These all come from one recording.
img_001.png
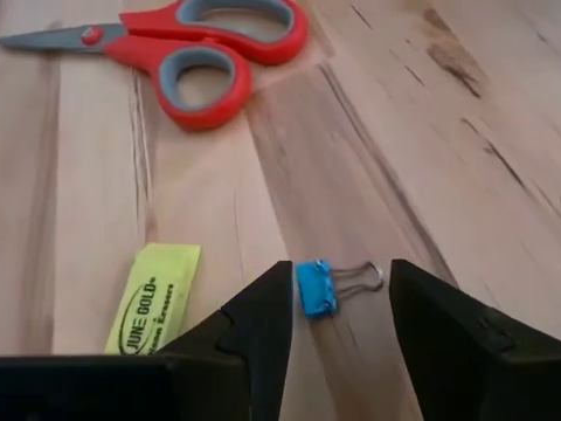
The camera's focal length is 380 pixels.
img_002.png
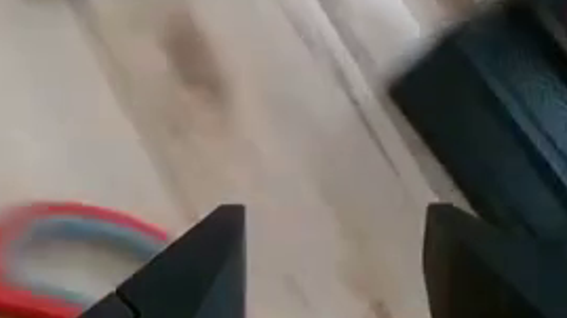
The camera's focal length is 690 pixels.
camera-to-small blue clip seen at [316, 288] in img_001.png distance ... 11.2 cm.
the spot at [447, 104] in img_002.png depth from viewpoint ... 25.4 cm.
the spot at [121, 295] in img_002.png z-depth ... 7.4 cm.
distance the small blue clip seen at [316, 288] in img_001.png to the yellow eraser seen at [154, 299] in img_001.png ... 5.2 cm.
